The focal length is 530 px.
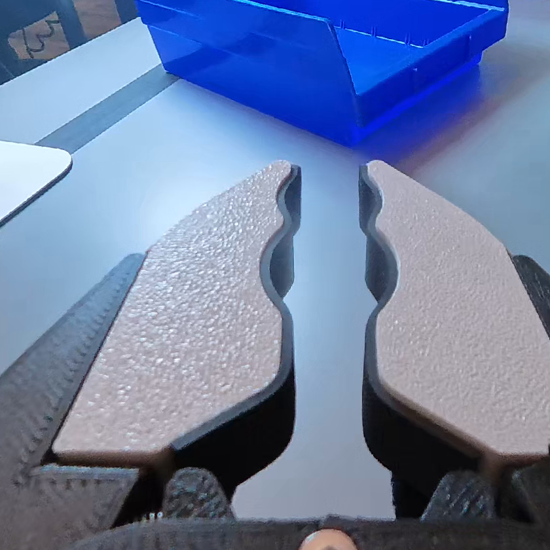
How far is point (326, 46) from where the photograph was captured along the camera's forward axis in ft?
1.079

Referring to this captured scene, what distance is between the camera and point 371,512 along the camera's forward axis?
0.692ft

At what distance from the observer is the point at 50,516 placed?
0.064 m

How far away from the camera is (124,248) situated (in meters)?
0.348

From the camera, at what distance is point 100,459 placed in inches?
2.72

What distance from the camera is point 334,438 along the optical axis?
0.234m

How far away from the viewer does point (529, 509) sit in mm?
60

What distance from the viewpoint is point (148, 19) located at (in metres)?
0.499
